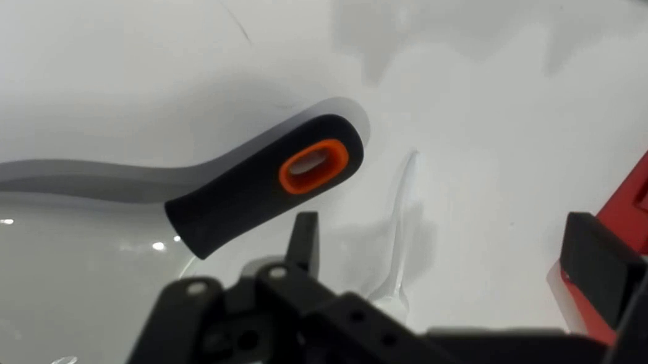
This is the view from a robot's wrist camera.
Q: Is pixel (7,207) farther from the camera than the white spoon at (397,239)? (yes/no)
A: no
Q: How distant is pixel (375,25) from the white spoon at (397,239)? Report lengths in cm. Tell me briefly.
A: Best guess: 12.9 centimetres.
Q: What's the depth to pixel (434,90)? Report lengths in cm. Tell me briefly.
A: Approximately 24.7 centimetres.
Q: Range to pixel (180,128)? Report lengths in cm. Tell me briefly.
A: 24.3 centimetres, roughly.
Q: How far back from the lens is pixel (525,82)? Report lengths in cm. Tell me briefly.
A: Somewhere near 24.9 centimetres.
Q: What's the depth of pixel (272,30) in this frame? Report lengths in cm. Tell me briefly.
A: Pixel (272,30) sits about 22.9 centimetres away.
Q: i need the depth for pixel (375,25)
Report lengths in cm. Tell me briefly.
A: 23.2 centimetres or so.
